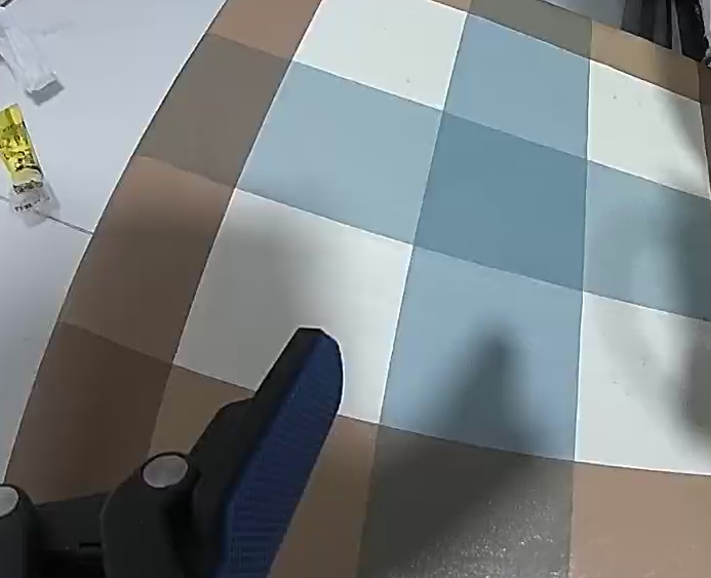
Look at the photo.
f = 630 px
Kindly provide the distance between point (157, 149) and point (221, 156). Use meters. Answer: Approximately 0.02 m
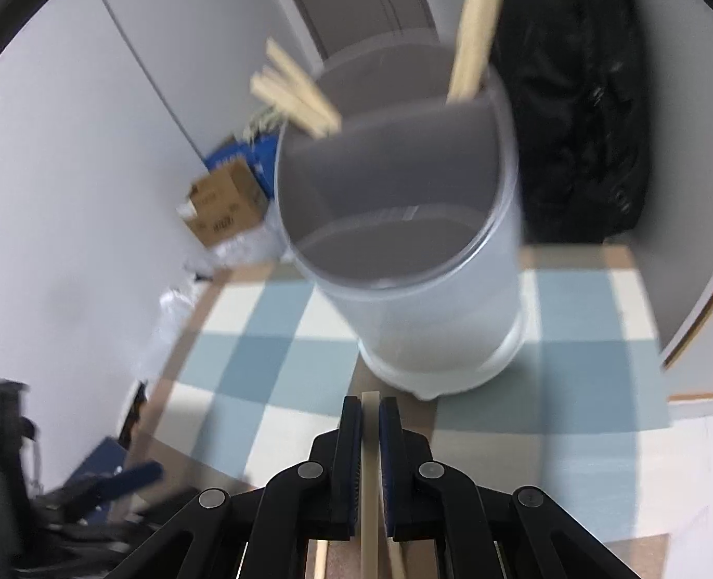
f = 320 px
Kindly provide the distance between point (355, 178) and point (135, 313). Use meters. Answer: Approximately 1.06 m
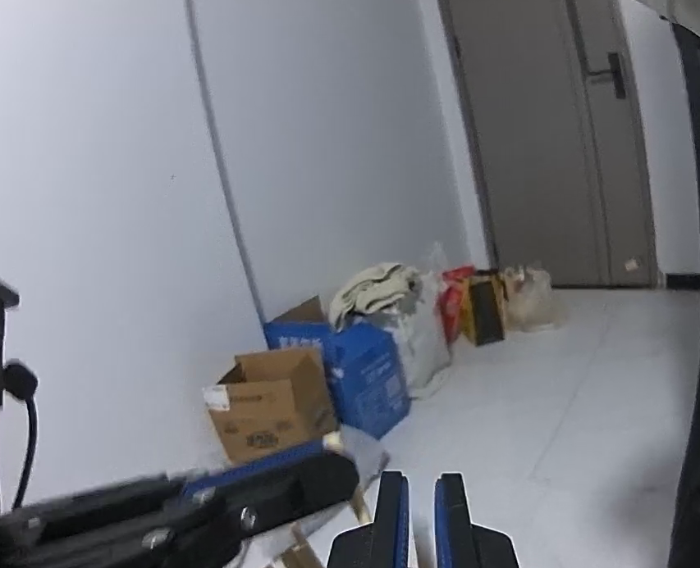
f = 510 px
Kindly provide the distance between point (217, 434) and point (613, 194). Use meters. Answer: Approximately 1.91 m
